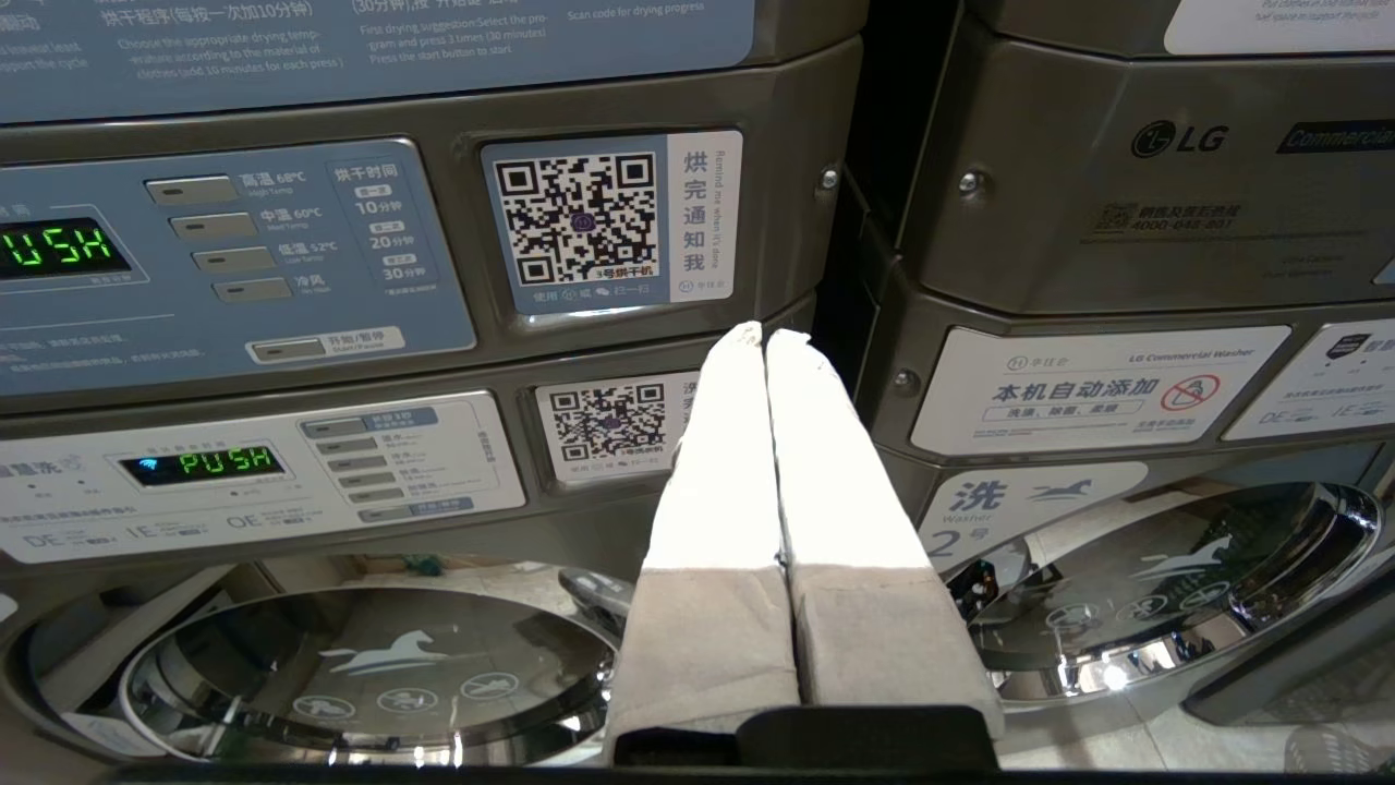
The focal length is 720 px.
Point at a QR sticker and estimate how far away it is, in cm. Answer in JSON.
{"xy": [610, 224], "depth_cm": 29.8}
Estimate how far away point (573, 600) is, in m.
0.560
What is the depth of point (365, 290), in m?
0.296
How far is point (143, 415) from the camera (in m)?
0.332
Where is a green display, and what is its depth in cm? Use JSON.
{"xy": [207, 463], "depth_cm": 36.5}
